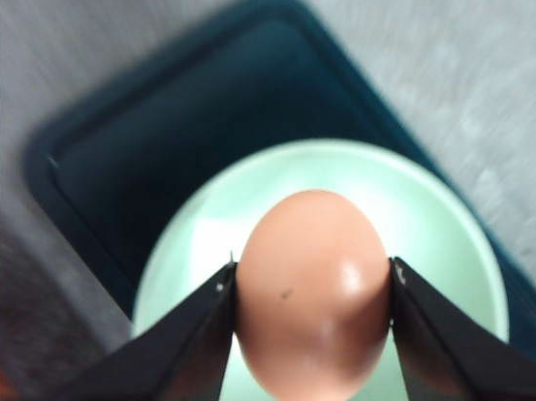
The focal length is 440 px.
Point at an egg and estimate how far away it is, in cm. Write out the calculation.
Location: (314, 270)
Endpoints: (236, 295), (389, 295)
Apparent span = 389 - 236 = 153 px
Actual span ≈ 4.0 cm
Depth = focal length * actual span / apparent span = 440 * 4.0 / 153 = 11.5 cm
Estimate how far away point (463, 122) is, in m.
0.25
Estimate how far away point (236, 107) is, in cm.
22.7
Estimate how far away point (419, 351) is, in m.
0.10
